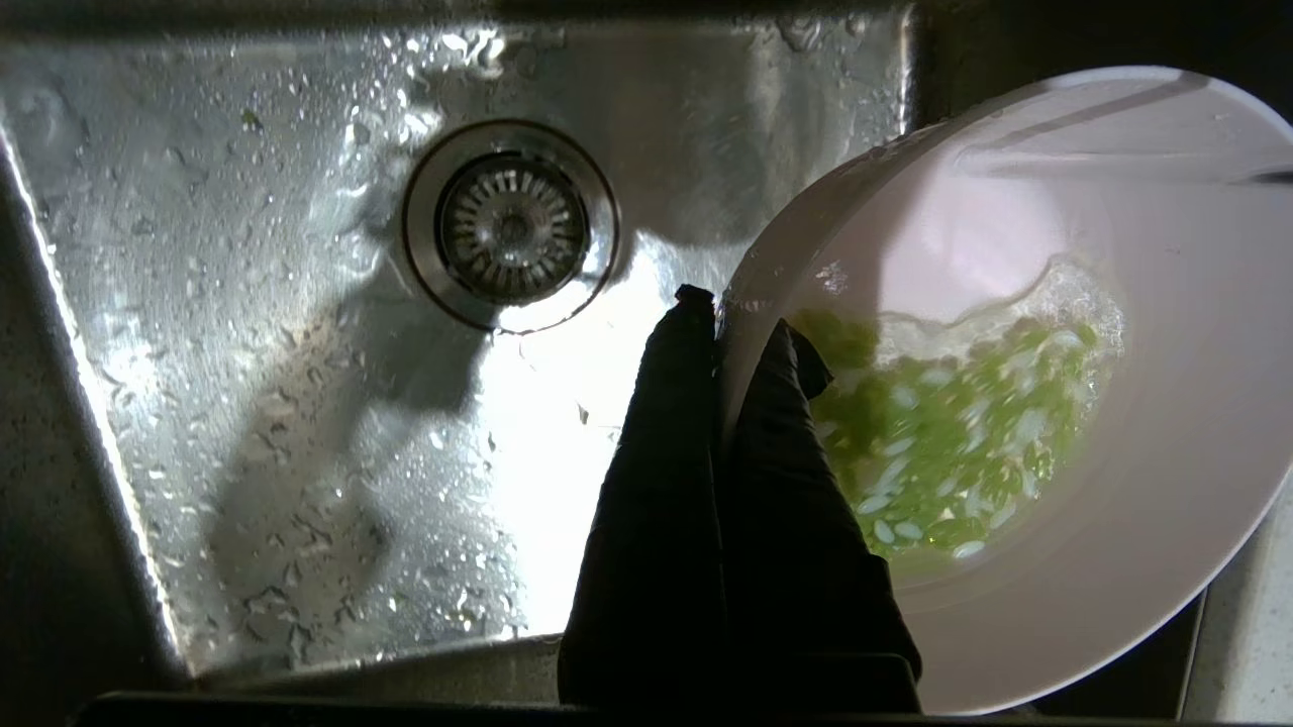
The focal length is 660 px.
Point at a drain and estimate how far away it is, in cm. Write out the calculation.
Position in the image: (509, 208)
Edges: (404, 227), (615, 227)
Span in pixels = 615 − 404 = 211 px
Real span ≈ 11.5 cm
Depth = focal length × real span ÷ span in pixels = 660 × 11.5 ÷ 211 = 36.0 cm
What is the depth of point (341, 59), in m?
0.32
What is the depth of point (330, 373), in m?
0.37
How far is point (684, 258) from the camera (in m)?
0.38
